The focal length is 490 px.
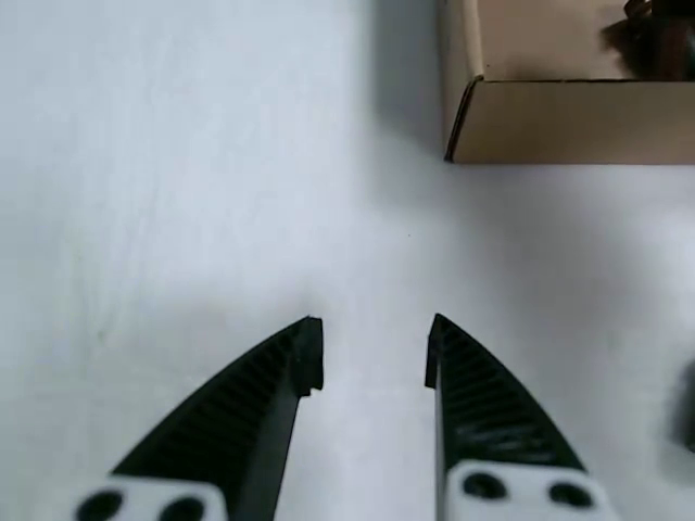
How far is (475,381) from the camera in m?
0.10

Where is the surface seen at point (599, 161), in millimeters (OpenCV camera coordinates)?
(101, -40, 197)

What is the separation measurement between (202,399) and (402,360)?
9.1cm

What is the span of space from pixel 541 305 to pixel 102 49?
0.23 meters

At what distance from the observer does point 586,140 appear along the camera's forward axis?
0.598 ft

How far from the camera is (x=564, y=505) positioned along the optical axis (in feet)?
0.23

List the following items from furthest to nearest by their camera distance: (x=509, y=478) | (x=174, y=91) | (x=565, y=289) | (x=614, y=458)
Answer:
(x=174, y=91) → (x=565, y=289) → (x=614, y=458) → (x=509, y=478)

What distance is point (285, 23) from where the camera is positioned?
0.23m

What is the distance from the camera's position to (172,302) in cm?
18.7

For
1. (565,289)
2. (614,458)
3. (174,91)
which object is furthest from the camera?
(174,91)

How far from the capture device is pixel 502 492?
0.243 ft

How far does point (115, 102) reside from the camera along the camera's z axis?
22.1 cm

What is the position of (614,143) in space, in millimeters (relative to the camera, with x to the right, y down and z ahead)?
(100, -44, 184)

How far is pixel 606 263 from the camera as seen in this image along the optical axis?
187 millimetres

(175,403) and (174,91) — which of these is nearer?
(175,403)

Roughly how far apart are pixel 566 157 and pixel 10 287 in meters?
0.22

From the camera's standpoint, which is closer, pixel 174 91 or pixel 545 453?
pixel 545 453

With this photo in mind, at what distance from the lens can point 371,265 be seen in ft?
0.62

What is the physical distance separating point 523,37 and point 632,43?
0.05 metres

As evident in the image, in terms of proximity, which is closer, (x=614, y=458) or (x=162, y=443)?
(x=162, y=443)

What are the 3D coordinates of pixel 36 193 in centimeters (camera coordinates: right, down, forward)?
(-13.0, -2.8, 20.6)

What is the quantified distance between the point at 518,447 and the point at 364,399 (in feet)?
0.30

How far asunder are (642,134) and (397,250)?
97 millimetres
